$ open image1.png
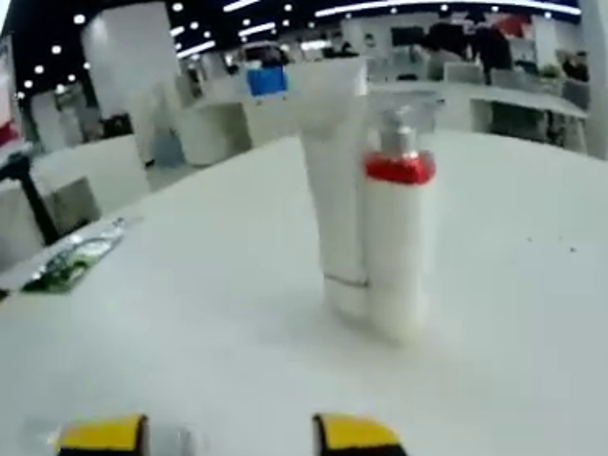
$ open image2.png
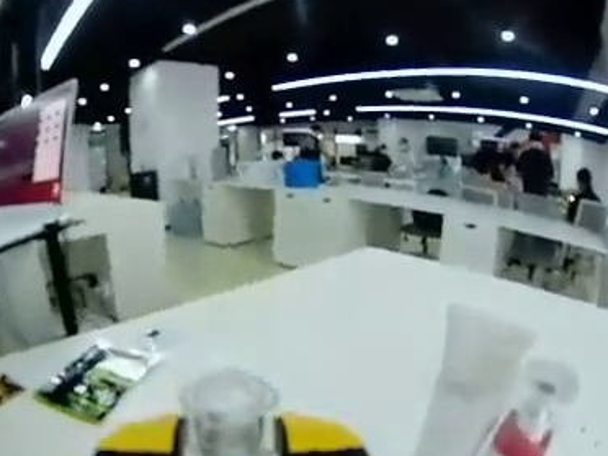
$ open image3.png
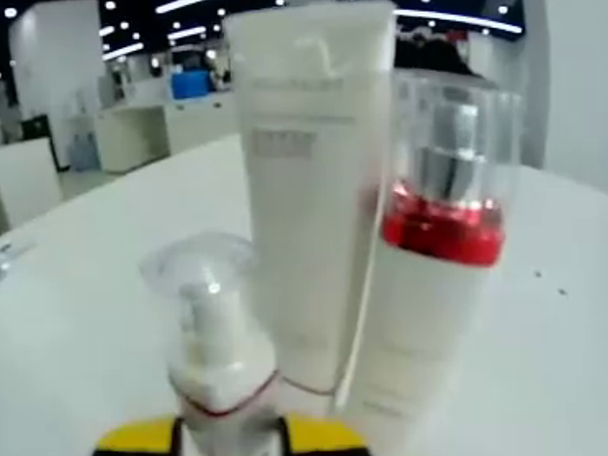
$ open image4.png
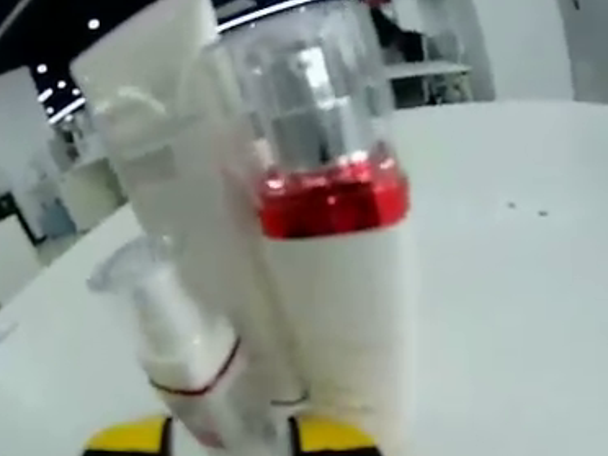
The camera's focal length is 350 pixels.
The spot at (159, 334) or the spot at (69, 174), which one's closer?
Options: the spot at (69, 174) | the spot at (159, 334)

the spot at (159, 334)

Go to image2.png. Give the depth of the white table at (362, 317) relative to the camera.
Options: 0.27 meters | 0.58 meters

0.58 meters

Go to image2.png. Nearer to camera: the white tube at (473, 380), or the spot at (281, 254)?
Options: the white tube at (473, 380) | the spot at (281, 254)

the white tube at (473, 380)

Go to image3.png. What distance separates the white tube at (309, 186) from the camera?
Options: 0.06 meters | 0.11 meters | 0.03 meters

0.11 meters

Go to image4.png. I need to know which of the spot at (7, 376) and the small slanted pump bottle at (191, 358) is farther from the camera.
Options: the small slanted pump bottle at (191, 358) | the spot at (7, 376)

the spot at (7, 376)

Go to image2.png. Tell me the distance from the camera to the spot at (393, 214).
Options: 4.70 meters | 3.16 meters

3.16 meters

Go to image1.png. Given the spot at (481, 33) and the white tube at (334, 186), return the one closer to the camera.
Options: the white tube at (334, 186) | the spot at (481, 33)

the white tube at (334, 186)

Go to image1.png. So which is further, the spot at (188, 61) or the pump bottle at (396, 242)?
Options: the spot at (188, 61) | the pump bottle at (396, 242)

the spot at (188, 61)

